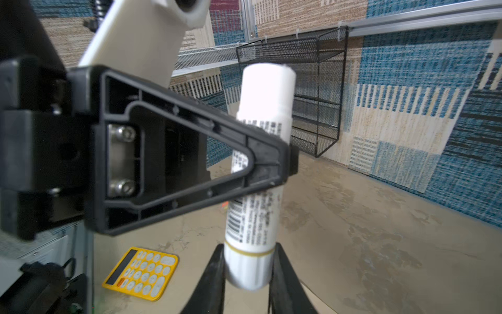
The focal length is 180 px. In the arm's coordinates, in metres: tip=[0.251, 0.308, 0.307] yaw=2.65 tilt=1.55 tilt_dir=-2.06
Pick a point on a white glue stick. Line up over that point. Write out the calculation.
White glue stick: at (264, 108)
Going straight down, the gripper lands at: (246, 255)
Error right in the image ≈ 0.017 m
Error up in the image ≈ 0.011 m
Image right, in the arm's axes = (cos(yaw), sin(yaw)) = (cos(2.65), sin(2.65)) = (-0.882, 0.472)
Image up, in the arm's axes = (-sin(yaw), cos(yaw)) = (-0.472, -0.882)
Move = error right × image right + error up × image up = 0.017 × (-0.882, 0.472) + 0.011 × (-0.472, -0.882) = (-0.020, -0.002) m
Goal = tip + move = (0.251, 0.308) + (-0.020, -0.002) = (0.231, 0.306) m
Distance to move = √((-0.020)² + (-0.002)²) = 0.02010 m
Lined up before the move (within 0.02 m)? 0.02010 ≥ 0.02, so no
